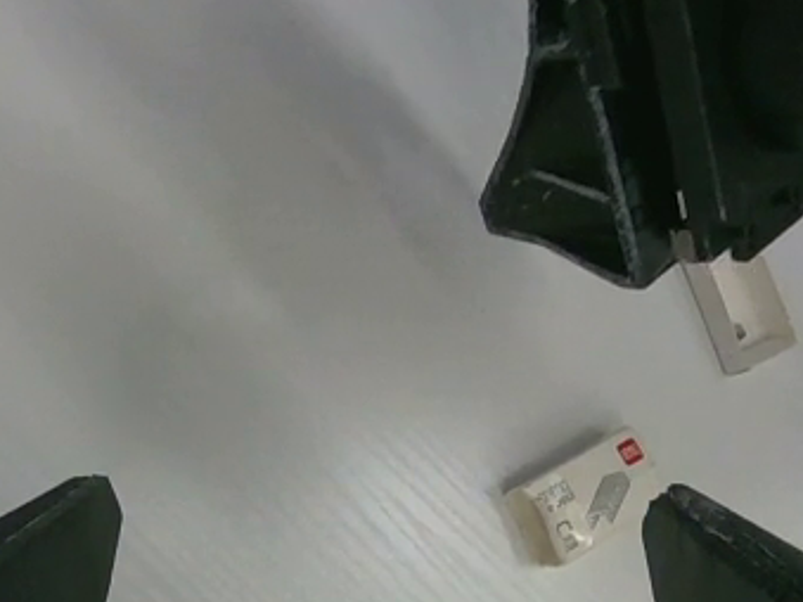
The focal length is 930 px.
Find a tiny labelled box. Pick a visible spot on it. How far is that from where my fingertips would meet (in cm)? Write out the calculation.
Where the fingertips would meet: pixel (375, 509), depth ~ 14.9 cm
Tiny labelled box: pixel (598, 494), depth ~ 32.3 cm
Forward = object depth - fingertip depth = 32.3 - 14.9 = 17.4 cm
Right of the fingertips ~ 7.9 cm
Down from the fingertips ~ 1.7 cm
Total distance = sqrt(forward**2 + right**2 + down**2) = sqrt(17.4**2 + 7.9**2 + 1.7**2) = 19.2 cm
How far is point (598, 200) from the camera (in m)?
0.248
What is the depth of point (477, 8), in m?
0.353
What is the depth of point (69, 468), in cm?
27.2
